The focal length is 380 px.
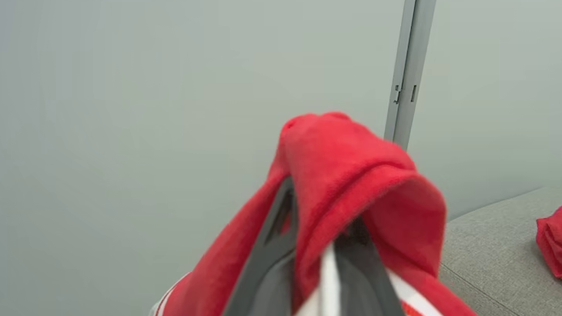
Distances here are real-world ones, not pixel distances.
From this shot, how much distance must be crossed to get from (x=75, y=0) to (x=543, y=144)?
125.4 centimetres

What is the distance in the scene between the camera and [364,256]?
7.9 cm

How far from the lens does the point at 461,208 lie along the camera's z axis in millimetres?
1002

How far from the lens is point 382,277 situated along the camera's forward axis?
73 millimetres

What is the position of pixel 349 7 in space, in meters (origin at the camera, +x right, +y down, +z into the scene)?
(0.114, -0.246, 0.610)

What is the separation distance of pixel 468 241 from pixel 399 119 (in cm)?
33.0

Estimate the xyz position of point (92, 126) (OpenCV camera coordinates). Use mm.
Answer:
(-231, -39, 479)

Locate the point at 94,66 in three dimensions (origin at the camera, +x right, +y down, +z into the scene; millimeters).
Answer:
(-218, -108, 457)

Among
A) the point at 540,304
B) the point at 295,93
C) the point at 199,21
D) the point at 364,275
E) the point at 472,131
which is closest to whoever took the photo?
the point at 364,275

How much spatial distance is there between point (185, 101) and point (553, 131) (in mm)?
1149

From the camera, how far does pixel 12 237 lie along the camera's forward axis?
0.48 m

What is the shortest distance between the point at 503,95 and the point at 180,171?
0.81 meters

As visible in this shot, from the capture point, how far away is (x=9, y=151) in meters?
0.44

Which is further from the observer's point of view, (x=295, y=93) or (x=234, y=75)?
(x=295, y=93)

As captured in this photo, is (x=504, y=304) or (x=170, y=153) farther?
(x=170, y=153)

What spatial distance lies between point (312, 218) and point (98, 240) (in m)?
0.53

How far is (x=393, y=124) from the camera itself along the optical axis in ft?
2.50

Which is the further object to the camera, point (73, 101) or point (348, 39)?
point (348, 39)

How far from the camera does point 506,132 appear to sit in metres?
0.98

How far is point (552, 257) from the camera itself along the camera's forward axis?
1.369 ft

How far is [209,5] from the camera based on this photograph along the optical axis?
499 mm

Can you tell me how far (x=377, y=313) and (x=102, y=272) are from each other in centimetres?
57.3

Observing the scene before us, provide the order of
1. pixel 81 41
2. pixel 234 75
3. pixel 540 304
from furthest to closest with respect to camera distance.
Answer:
1. pixel 234 75
2. pixel 81 41
3. pixel 540 304
